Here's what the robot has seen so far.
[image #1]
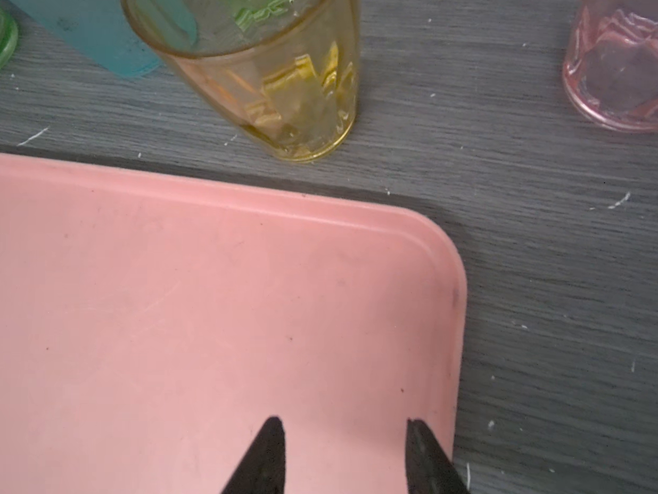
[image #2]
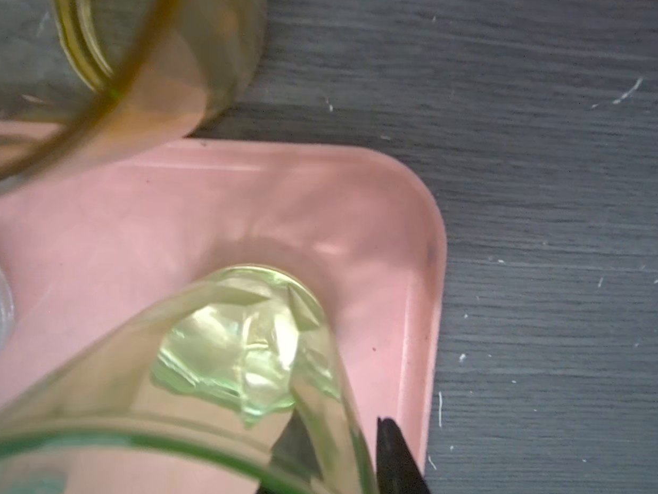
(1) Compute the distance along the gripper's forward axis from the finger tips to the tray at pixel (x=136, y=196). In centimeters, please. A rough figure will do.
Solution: 6 centimeters.
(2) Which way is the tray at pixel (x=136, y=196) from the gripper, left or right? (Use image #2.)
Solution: Left.
